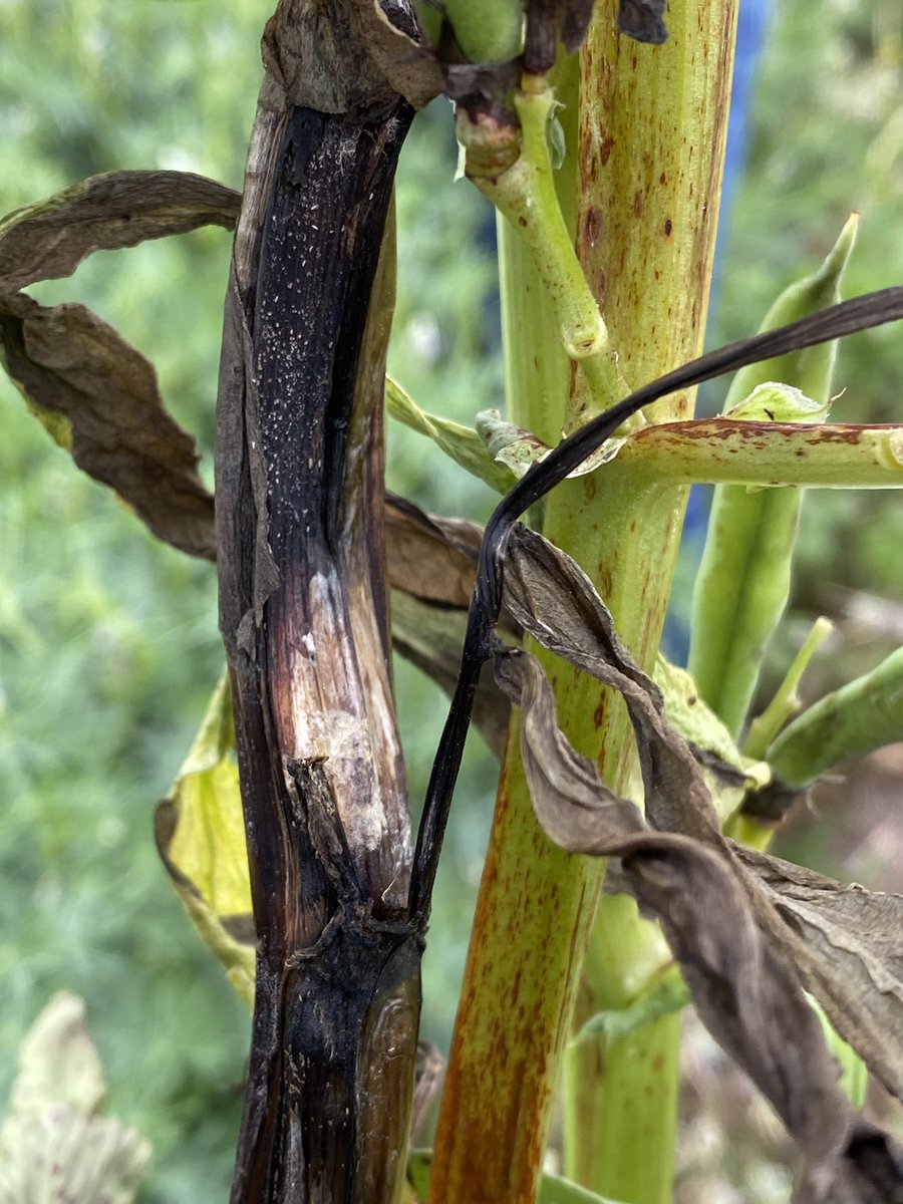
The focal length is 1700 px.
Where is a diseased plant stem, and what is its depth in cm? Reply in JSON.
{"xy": [318, 632], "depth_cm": 13.9}
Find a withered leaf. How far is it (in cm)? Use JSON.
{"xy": [607, 660], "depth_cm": 13.8}
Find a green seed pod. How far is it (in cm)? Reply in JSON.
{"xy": [758, 514], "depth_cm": 17.2}
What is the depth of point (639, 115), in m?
0.14
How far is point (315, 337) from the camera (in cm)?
13.5
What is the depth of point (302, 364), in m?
0.14
